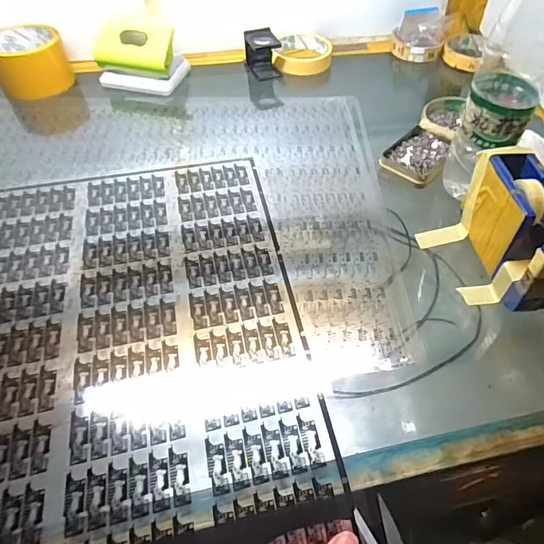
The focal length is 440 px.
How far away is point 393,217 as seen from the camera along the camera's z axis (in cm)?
62.1

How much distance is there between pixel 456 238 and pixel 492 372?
193mm

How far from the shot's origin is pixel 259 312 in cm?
37.6

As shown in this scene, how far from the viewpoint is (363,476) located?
0.291 meters

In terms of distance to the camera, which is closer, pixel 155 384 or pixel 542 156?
pixel 155 384

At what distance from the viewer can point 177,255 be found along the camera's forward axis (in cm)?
42.3

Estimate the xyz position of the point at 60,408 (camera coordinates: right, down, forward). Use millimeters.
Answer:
(-150, 99, 334)

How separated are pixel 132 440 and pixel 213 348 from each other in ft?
0.281

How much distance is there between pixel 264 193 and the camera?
474mm

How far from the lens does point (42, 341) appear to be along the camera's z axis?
37.0 cm

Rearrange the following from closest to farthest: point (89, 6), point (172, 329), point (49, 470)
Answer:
point (49, 470) → point (172, 329) → point (89, 6)

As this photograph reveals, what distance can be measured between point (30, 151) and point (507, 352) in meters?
0.608

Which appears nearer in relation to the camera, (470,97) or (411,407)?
(470,97)

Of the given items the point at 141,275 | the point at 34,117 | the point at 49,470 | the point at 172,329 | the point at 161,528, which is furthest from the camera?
the point at 34,117

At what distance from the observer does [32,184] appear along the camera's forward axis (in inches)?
19.74

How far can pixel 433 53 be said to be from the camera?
2.170 feet

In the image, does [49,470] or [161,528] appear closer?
[161,528]

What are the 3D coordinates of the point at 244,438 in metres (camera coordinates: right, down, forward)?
(-0.018, 0.115, 0.306)

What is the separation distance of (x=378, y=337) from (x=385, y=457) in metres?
0.094

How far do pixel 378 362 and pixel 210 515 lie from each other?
0.521 ft

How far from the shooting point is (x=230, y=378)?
339 mm

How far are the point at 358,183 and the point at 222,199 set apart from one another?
0.149 m

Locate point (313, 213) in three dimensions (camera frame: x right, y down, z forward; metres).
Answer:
(0.044, -0.059, 0.454)
